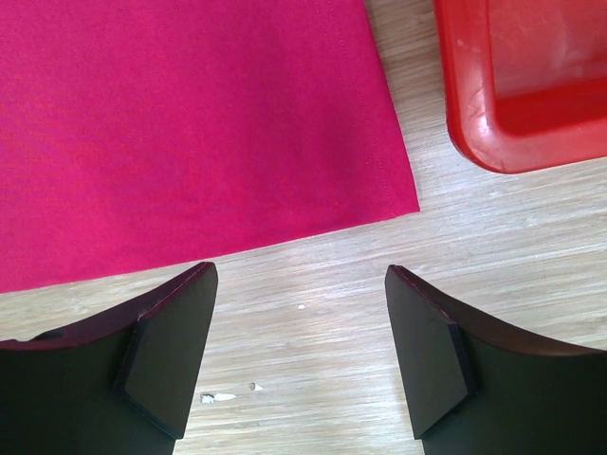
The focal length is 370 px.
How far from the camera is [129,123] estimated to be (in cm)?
21.6

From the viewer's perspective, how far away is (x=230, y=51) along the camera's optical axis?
19.6 centimetres

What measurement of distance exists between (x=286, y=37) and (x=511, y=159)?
0.418 ft

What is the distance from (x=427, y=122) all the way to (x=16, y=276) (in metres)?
0.29

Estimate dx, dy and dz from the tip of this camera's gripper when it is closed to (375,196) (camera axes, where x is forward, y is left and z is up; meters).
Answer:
(0.064, -0.043, 0.035)

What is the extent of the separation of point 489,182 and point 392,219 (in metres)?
0.06

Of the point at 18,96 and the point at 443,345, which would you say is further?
the point at 18,96

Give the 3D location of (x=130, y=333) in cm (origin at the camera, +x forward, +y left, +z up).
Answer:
(8.0, 3.8, -2.3)

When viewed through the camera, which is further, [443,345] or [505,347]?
[443,345]

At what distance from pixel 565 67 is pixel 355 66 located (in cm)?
10.1

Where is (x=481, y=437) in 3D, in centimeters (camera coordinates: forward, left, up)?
(7.4, -3.5, -4.2)

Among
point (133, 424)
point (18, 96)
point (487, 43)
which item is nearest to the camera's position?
point (133, 424)

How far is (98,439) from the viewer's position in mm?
72

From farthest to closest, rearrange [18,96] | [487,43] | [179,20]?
[18,96] > [179,20] > [487,43]

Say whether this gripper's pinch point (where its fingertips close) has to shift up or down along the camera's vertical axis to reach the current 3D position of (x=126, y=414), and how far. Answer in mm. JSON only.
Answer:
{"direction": "down", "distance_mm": 22}

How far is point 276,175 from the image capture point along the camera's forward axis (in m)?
0.22

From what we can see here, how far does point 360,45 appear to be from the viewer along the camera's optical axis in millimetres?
188

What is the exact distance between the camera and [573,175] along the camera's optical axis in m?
0.20

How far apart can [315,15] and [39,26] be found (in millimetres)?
153

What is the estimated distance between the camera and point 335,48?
0.622ft

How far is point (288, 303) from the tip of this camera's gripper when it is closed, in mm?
103

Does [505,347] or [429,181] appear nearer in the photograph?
[505,347]

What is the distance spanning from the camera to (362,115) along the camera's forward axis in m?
0.20

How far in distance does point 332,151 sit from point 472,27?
0.338ft

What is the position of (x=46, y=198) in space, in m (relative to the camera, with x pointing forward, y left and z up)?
(0.239, 0.168, 0.019)

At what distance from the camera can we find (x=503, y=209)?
20.9 centimetres

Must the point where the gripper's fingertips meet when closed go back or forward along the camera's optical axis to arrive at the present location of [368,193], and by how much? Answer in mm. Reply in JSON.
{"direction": "forward", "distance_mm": 64}
